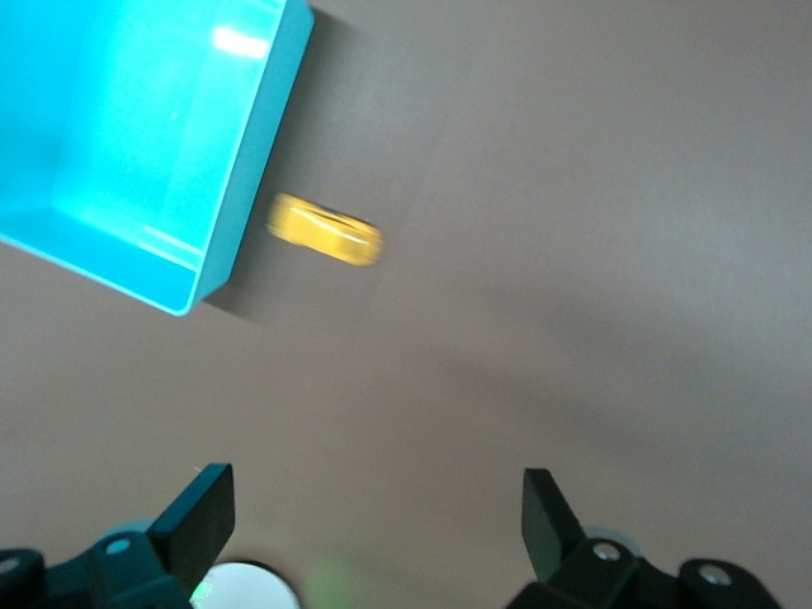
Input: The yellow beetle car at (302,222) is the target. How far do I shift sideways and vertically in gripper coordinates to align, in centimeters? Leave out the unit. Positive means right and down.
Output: [-10.7, -12.4]
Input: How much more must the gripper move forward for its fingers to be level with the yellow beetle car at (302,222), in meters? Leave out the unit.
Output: 0.382
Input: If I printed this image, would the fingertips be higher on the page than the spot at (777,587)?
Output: yes
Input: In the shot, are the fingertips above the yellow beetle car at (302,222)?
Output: no
